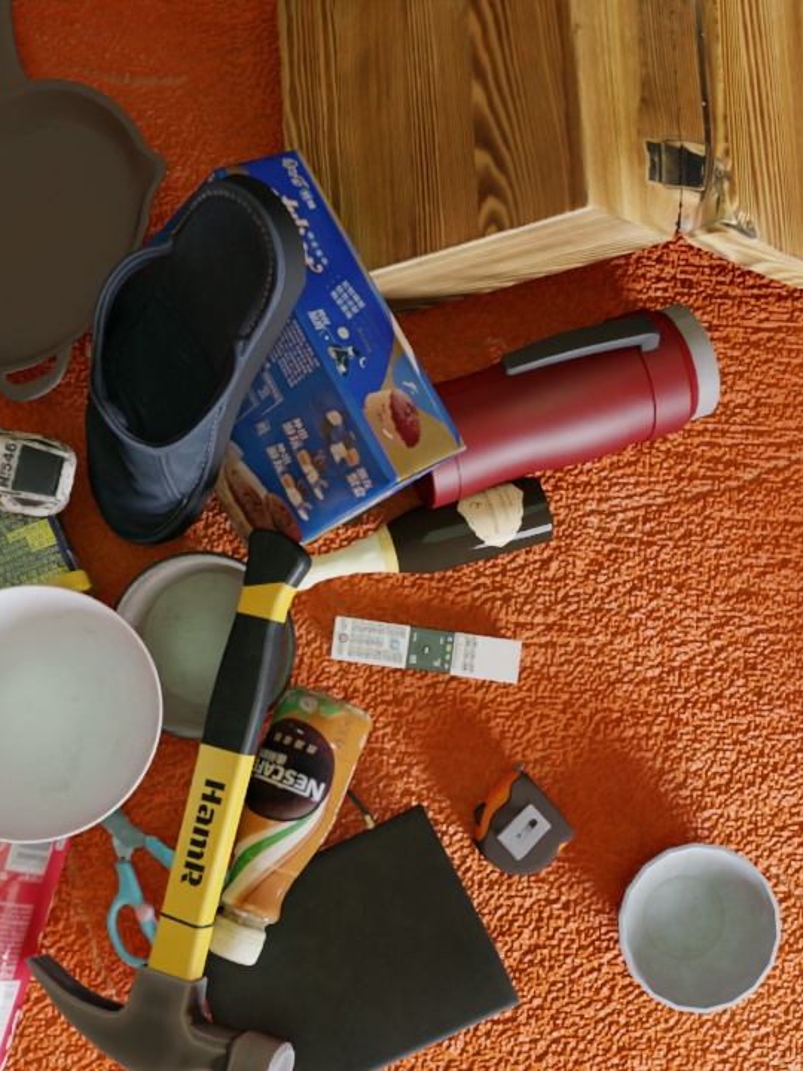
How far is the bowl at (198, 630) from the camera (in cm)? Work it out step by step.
Edges: (138, 574), (201, 735)
Real span across the line of sight ≈ 10.9 cm
Span in pixels = √((201 - 138)² + (735 - 574)²) = 173 px
Focal length ≈ 1360 px
Distance from the camera = focal length × real span / span in pixels = 1360 × 10.9 / 173 = 85.7 cm
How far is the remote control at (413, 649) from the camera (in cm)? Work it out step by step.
Edges: (332, 637), (520, 662)
Real span across the line of sight ≈ 12.5 cm
Span in pixels = √((520 - 332)² + (662 - 637)²) = 190 px
Distance from the camera = focal length × real span / span in pixels = 1360 × 12.5 / 190 = 89.5 cm
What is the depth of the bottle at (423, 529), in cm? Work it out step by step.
Edges: (300, 584), (551, 513)
Real span across the line of sight ≈ 17.0 cm
Span in pixels = √((551 - 300)² + (584 - 513)²) = 261 px
Distance from the camera = focal length × real span / span in pixels = 1360 × 17.0 / 261 = 88.6 cm
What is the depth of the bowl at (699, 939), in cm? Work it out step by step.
Edges: (702, 843), (702, 1013)
Real span across the line of sight ≈ 11.1 cm
Span in pixels = 1013 - 843 = 170 px
Distance from the camera = focal length × real span / span in pixels = 1360 × 11.1 / 170 = 88.8 cm
